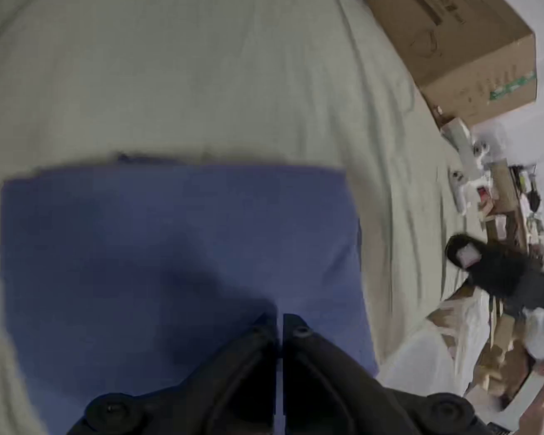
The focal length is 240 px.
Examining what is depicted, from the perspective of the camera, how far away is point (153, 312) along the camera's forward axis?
0.357 ft

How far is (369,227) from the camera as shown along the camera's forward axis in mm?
233

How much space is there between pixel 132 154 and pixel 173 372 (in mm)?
129

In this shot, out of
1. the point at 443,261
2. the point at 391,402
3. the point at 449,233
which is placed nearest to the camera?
the point at 391,402

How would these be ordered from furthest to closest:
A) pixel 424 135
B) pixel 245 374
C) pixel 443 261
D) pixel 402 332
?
pixel 424 135
pixel 443 261
pixel 402 332
pixel 245 374

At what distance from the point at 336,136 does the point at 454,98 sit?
80.9 centimetres

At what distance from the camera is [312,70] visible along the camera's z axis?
253mm

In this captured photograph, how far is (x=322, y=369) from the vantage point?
0.217ft

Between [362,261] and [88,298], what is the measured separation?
219 millimetres

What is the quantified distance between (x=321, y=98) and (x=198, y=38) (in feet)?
0.48

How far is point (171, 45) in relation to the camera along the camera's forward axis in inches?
6.12

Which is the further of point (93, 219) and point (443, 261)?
point (443, 261)

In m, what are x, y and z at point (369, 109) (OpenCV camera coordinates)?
(0.145, -0.162, 0.310)

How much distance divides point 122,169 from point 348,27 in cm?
54.4

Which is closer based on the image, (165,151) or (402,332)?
(165,151)

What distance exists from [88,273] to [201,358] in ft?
0.25

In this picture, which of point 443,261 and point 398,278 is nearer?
point 398,278

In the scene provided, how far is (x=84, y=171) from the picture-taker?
10.3 centimetres

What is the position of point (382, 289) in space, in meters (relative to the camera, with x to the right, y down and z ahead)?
(0.117, 0.077, 0.226)

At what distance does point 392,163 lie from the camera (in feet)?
0.99

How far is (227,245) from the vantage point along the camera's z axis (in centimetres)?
13.9

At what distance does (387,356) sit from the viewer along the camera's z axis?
21.5cm

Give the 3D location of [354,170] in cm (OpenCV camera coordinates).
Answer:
(8.9, -5.1, 24.2)
